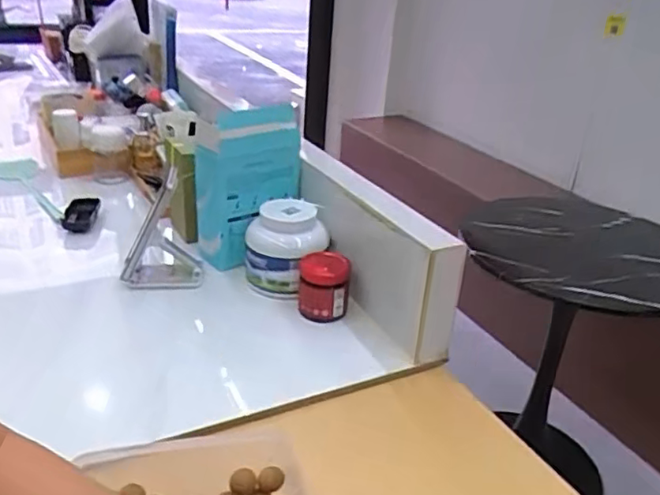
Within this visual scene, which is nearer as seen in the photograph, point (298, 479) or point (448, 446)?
point (298, 479)

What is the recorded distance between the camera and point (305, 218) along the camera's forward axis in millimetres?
857

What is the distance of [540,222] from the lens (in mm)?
1426

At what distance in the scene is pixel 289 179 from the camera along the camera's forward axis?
904 millimetres

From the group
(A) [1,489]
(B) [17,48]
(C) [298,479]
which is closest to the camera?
(A) [1,489]

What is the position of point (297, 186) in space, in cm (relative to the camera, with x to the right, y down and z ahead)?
(-4.9, -9.1, 90.4)

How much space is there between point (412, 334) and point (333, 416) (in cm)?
31.9

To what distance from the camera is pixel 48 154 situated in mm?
1213

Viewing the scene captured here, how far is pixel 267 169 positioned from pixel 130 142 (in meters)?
0.434

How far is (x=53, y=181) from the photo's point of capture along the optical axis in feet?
4.012

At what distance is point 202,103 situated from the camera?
1.268 metres

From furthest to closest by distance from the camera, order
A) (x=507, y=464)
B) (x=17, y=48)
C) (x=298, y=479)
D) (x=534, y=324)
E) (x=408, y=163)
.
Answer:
(x=408, y=163) → (x=17, y=48) → (x=534, y=324) → (x=507, y=464) → (x=298, y=479)

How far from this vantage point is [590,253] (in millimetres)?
1408

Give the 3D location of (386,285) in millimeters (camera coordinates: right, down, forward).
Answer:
(85, 57, 909)

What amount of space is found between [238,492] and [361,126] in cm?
234.0

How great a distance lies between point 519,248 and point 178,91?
865 mm

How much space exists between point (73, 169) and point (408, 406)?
89.5cm

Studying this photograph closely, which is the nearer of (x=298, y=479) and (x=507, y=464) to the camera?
(x=298, y=479)

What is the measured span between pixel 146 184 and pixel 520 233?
84.5cm

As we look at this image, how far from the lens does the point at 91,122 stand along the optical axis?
1.229 meters

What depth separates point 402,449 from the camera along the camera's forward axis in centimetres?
60.9

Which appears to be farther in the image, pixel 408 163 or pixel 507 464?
pixel 408 163

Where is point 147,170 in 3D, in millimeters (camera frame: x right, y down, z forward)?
(-363, -152, 1198)
